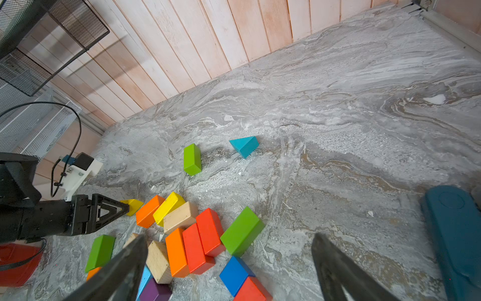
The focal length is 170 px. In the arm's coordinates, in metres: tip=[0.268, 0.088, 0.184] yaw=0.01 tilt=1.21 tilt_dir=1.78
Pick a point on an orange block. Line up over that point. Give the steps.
Orange block: pixel (174, 240)
Going straight down, the gripper lands at: (293, 275)
Gap right in the picture ≈ -0.179 m
Gap up in the picture ≈ 0.046 m
Picture right, in the arm's axes = (cos(yaw), sin(yaw)) = (cos(0.01), sin(0.01)) = (1.000, 0.010)
Picture up, in the arm's axes = (-sin(yaw), cos(yaw)) = (-0.010, 1.000)
Move = gap right × picture right + gap up × picture up = -0.179 × (1.000, 0.010) + 0.046 × (-0.010, 1.000) = (-0.179, 0.044) m
New position = tip + move = (0.268, 0.088) + (-0.179, 0.044) = (0.089, 0.132) m
Length of the move = √((-0.179)² + 0.044²) = 0.184 m
Lined up before moving (within 0.02 m)? 0.184 ≥ 0.02, so no
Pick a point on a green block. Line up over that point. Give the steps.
Green block: pixel (238, 237)
Going straight down, the gripper lands at: (293, 275)
Gap right in the picture ≈ -0.063 m
Gap up in the picture ≈ 0.041 m
Picture right, in the arm's axes = (cos(yaw), sin(yaw)) = (cos(0.01), sin(0.01)) = (1.000, 0.010)
Picture up, in the arm's axes = (-sin(yaw), cos(yaw)) = (-0.010, 1.000)
Move = gap right × picture right + gap up × picture up = -0.063 × (1.000, 0.010) + 0.041 × (-0.010, 1.000) = (-0.063, 0.040) m
New position = tip + move = (0.268, 0.088) + (-0.063, 0.040) = (0.205, 0.128) m
Length of the move = √((-0.063)² + 0.040²) = 0.075 m
Lined up before moving (within 0.02 m)? 0.075 ≥ 0.02, so no
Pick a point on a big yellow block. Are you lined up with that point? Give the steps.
Big yellow block: pixel (174, 201)
Going straight down, the gripper lands at: (293, 275)
Gap right in the picture ≈ -0.199 m
Gap up in the picture ≈ 0.115 m
Picture right, in the arm's axes = (cos(yaw), sin(yaw)) = (cos(0.01), sin(0.01)) = (1.000, 0.010)
Picture up, in the arm's axes = (-sin(yaw), cos(yaw)) = (-0.010, 1.000)
Move = gap right × picture right + gap up × picture up = -0.199 × (1.000, 0.010) + 0.115 × (-0.010, 1.000) = (-0.200, 0.113) m
New position = tip + move = (0.268, 0.088) + (-0.200, 0.113) = (0.068, 0.201) m
Length of the move = √((-0.200)² + 0.113²) = 0.230 m
Lined up (within 0.02 m)? 0.230 ≥ 0.02, so no
